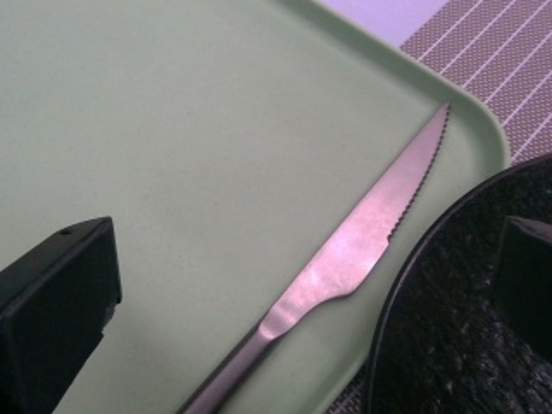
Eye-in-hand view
Find the distance between the knife at (352, 250) and the camera. Answer in centimetres. Roughly is fine. Spell it out.
Fifteen centimetres
i need the depth for point (197, 226)
Answer in centimetres. Roughly is fine. Spell it out.
Sixteen centimetres
Point (282, 378) vs the tray at (119, 112): is the first one nearer the camera? Answer yes or no.
Yes
Camera-to-point (61, 244) range, in centimetres? Roughly is fine. Spell it out.
Seven centimetres
Say which is nearer to the lens: point (299, 75) or point (194, 356).
Point (194, 356)
How far away does point (551, 269) sit from the point where this was shot, in centimetres? Roughly is fine. Spell it out.
Seven centimetres
How far back from the lens is point (278, 183), in centimetres? Roughly is fine. Spell it out.
Seventeen centimetres
What's the distance between the knife at (352, 250) and the tray at (119, 112), in centimetres? Roughly is fine. Spell it out.
Thirteen centimetres
